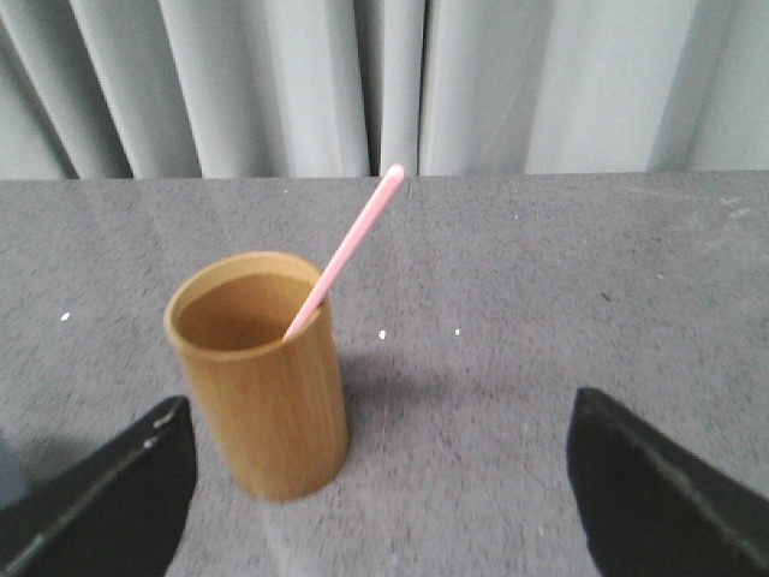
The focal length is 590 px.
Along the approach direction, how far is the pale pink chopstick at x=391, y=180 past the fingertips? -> Roughly 13.8 cm.
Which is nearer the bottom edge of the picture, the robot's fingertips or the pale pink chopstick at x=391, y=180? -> The robot's fingertips.
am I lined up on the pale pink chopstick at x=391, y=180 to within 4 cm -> Yep.
